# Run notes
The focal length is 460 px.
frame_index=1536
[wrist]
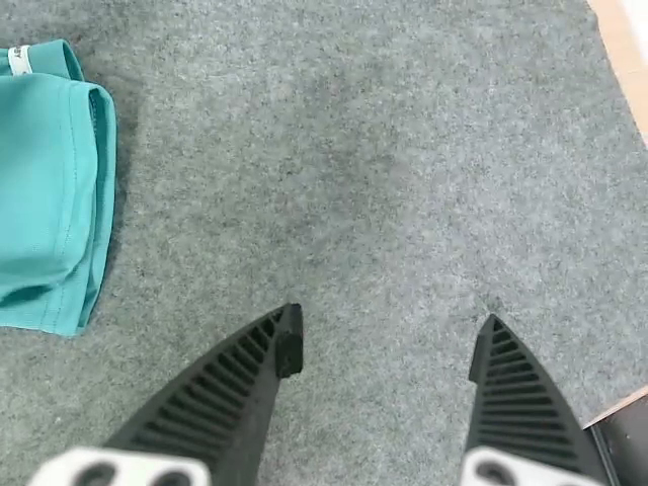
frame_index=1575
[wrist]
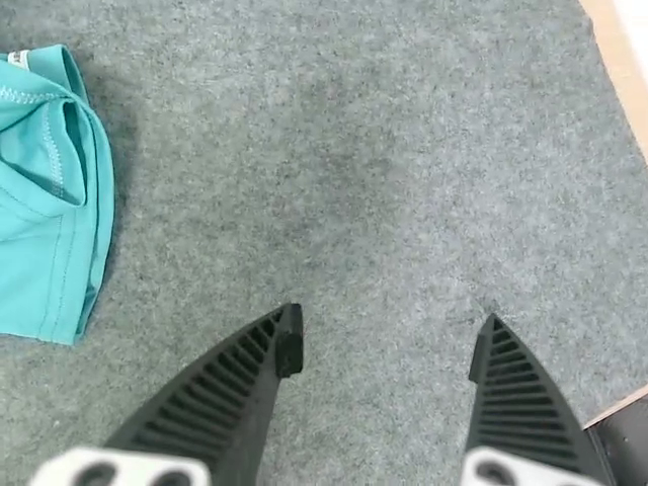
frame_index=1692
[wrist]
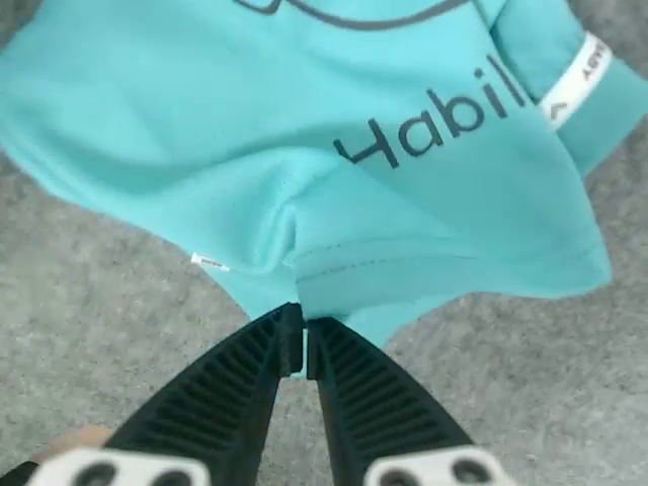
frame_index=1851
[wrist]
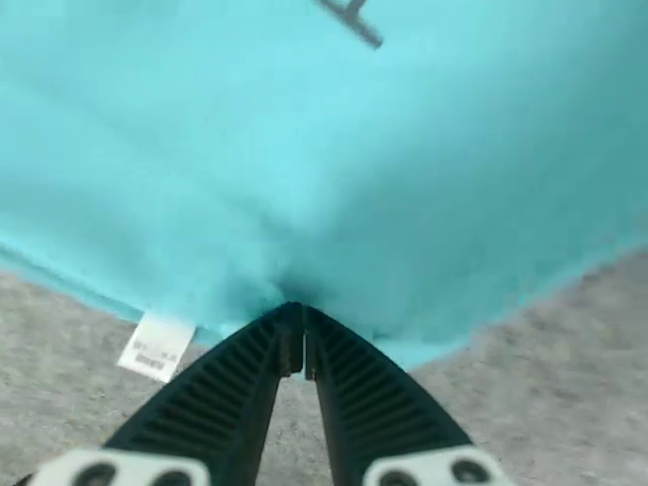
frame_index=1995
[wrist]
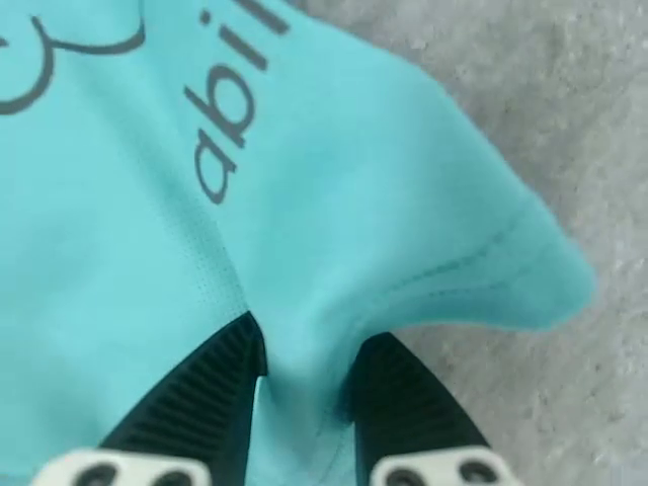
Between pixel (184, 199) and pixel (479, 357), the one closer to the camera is pixel (184, 199).
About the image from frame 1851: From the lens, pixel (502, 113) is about 11.9 cm away.
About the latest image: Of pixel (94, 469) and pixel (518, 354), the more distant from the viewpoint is pixel (518, 354).
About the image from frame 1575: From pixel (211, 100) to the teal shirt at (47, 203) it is 11.6 cm.
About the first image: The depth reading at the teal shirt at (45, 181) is 25.2 cm.
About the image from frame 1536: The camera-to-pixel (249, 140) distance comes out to 30.2 cm.
